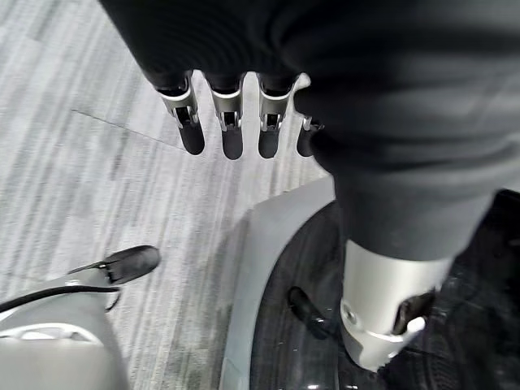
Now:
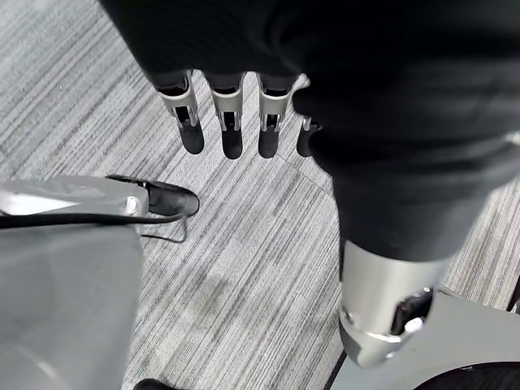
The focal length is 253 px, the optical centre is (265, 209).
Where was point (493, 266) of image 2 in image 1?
hidden
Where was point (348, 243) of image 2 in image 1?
on the gripper
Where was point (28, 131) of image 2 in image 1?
out of view
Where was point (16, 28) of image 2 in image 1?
out of view
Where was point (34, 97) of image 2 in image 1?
out of view
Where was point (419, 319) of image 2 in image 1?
on the gripper
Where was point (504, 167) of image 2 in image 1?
on the gripper
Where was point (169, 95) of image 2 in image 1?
on the gripper
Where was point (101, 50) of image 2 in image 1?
out of view
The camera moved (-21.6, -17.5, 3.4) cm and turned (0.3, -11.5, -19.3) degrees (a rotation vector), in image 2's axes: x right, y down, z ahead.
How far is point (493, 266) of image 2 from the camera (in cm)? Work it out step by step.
Match in image 1: hidden, so can't triangulate
Depth by eye ≈ 77.8 cm
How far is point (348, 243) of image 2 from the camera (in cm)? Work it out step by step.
Match in image 1: it moves with the camera, so can't triangulate
Depth by eye ≈ 8.0 cm
